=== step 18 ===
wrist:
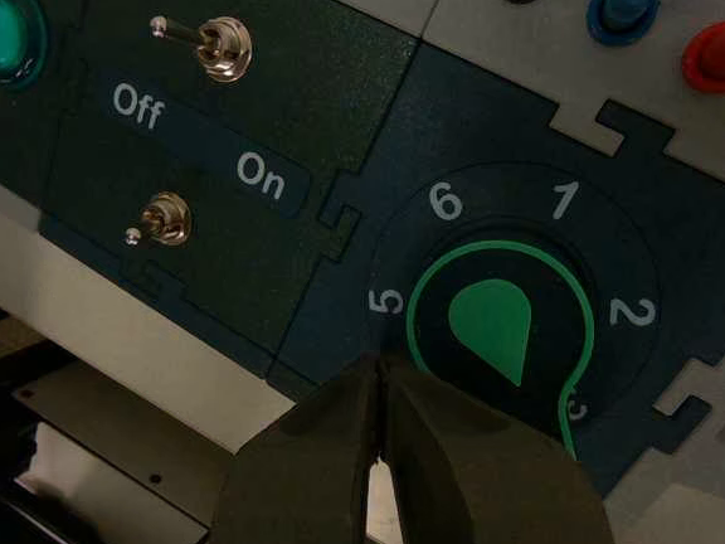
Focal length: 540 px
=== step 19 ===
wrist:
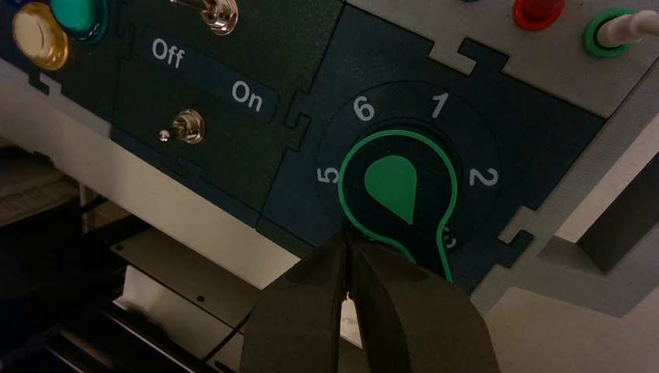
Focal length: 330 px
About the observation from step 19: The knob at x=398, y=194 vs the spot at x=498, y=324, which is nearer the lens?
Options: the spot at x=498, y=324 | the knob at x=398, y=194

the knob at x=398, y=194

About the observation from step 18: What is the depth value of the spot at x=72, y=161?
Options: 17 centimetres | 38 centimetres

17 centimetres

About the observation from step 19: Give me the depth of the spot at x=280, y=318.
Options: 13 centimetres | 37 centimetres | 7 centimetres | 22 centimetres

7 centimetres

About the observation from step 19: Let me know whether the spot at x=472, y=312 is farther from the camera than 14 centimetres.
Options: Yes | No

No

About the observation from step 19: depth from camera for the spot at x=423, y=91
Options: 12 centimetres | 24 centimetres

12 centimetres

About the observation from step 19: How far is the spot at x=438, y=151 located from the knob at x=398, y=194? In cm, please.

2 centimetres.

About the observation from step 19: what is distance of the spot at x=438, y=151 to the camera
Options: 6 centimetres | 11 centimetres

11 centimetres

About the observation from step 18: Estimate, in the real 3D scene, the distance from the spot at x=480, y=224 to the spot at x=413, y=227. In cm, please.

2 centimetres.

